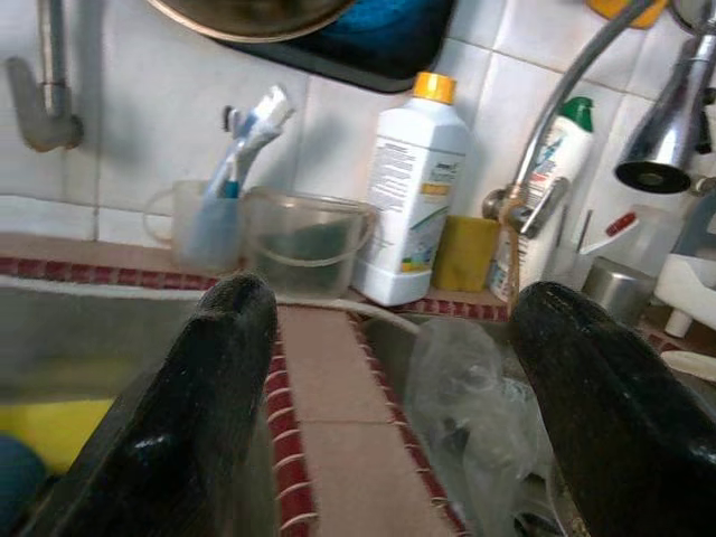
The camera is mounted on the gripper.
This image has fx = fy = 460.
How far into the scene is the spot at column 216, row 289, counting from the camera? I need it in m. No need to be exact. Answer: 0.09 meters.
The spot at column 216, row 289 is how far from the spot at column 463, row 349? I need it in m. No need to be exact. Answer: 0.42 meters.
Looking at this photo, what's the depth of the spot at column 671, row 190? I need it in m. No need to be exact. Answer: 0.34 meters.
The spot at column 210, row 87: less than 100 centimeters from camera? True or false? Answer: True.
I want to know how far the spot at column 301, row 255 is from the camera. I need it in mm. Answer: 396 millimeters.
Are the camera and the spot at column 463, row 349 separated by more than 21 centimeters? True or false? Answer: True.
